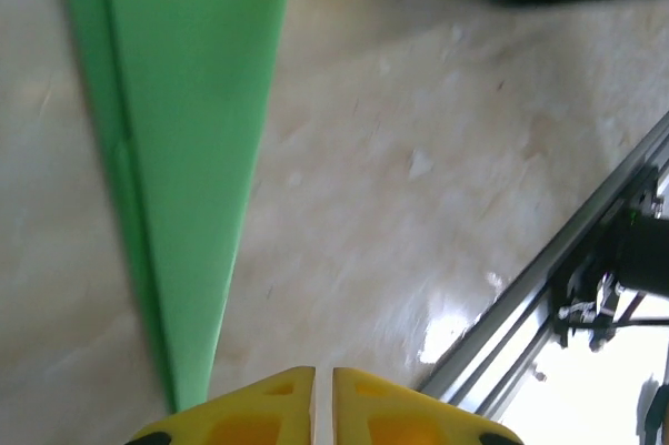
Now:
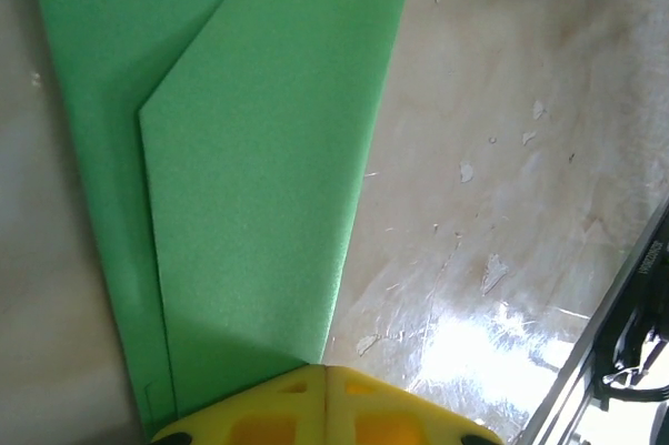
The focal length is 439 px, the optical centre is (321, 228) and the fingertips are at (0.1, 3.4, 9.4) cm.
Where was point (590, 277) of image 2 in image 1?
[536, 207]
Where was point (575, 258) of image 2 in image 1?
[513, 184]
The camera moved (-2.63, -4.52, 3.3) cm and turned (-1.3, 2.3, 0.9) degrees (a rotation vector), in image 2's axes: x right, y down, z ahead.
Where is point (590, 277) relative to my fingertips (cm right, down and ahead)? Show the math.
Match in image 1: (536, 207)
Lens distortion: small
With the camera's turn undone = (536, 207) rotated by (1.3, -2.3, -0.9) degrees = (514, 194)
Disparity in y = 194 − 277 = -83 px
Pixels from centre = 194 − 228 = -34 px
Depth = (focal length × move down − pixels from centre × move ahead) ÷ disparity = (439 × (-4.52) − (-34) × 3.3) ÷ (-83) = (-1984.28 − (-112.2)) ÷ (-83) = -1872.08 ÷ (-83) = 22.6 cm
Right of the camera ≈ 14.1 cm
Down from the camera ≈ 2.5 cm
From the fingertips = (right, down, depth) − fingertips = (14.1, 2.5, 22.6) − (0.1, 3.4, 9.4) = (14.0, -0.9, 13.2) cm
If I closed now, would that point be between the fingertips? no
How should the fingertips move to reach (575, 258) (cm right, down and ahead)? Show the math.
Match in image 1: (513, 184)
Lens distortion: small
With the camera's turn undone = (513, 184) rotated by (1.3, -2.3, -0.9) degrees = (492, 172)
Disparity in y = 172 − 258 = -86 px
Pixels from centre = 172 − 228 = -56 px
Depth = (focal length × move down − pixels from centre × move ahead) ÷ disparity = (439 × (-4.52) − (-56) × 3.3) ÷ (-86) = (-1984.28 − (-184.8)) ÷ (-86) = -1799.48 ÷ (-86) = 20.9 cm
Right of the camera = (x − centre x) × depth ÷ focal length = (575 − 321) × 20.9 ÷ 439 = 12.1 cm
Down from the camera = (y − centre y) × depth ÷ focal length = (258 − 228) × 20.9 ÷ 439 = 1.4 cm
From the fingertips = (right, down, depth) − fingertips = (12.1, 1.4, 20.9) − (0.1, 3.4, 9.4) = (12.0, -2.0, 11.5) cm
If I closed now, would that point be between the fingertips? no
